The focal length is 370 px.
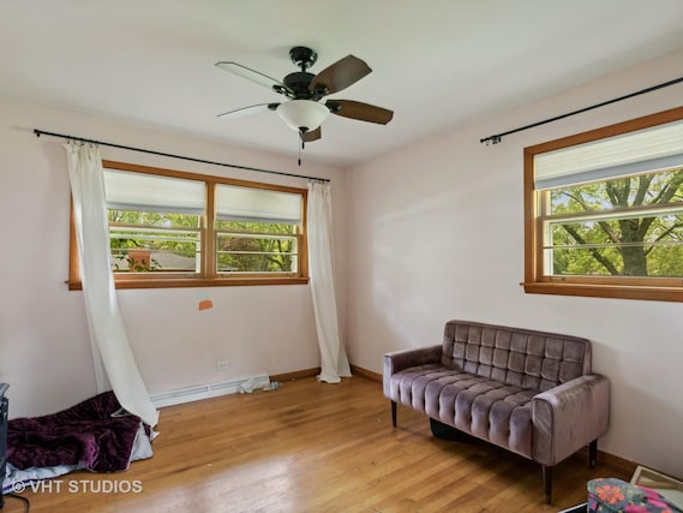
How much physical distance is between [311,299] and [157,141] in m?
2.35

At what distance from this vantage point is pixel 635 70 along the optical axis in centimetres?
236

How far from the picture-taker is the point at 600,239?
2632 millimetres

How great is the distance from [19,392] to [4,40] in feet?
8.23

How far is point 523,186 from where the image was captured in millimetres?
2939

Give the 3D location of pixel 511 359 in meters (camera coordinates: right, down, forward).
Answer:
(1.31, 0.79, 2.80)

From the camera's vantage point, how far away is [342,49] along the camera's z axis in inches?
87.9

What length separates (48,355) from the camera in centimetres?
314

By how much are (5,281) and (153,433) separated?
5.41 ft

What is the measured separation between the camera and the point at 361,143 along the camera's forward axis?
3.93 m

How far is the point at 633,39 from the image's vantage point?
207cm

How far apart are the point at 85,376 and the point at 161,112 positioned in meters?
2.33

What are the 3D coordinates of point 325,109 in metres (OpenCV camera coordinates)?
(-0.09, -0.85, 2.16)

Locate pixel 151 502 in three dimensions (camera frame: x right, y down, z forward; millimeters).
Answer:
(-1069, 1394, 2154)

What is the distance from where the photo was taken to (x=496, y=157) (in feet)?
10.4

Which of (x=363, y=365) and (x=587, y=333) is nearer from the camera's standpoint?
(x=587, y=333)

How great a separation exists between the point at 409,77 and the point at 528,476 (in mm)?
2741

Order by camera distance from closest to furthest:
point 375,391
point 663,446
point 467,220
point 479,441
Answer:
point 663,446 → point 479,441 → point 467,220 → point 375,391

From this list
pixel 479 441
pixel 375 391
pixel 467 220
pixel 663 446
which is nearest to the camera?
pixel 663 446

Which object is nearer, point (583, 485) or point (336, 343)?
point (583, 485)

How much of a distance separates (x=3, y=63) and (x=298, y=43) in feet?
6.35

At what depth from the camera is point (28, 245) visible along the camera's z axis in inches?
122

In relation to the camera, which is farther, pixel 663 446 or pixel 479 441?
pixel 479 441
